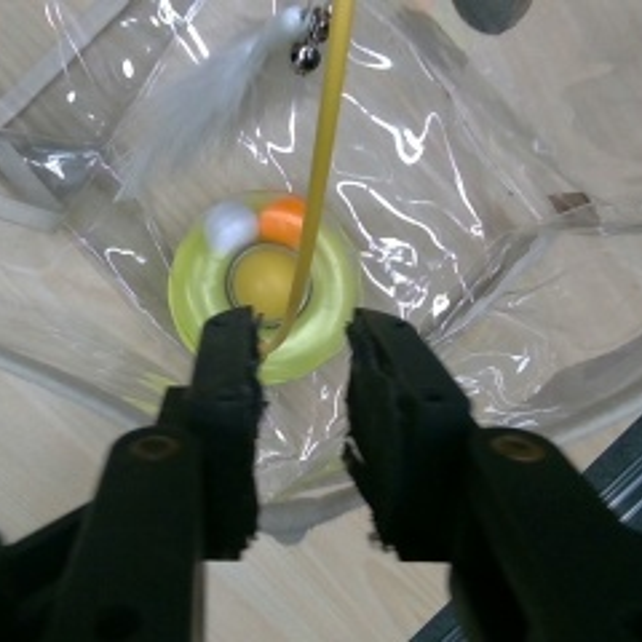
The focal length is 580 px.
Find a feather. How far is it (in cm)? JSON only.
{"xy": [193, 111], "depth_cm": 29.3}
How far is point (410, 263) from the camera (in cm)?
31.8
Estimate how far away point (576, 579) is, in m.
0.050
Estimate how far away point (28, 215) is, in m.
0.286
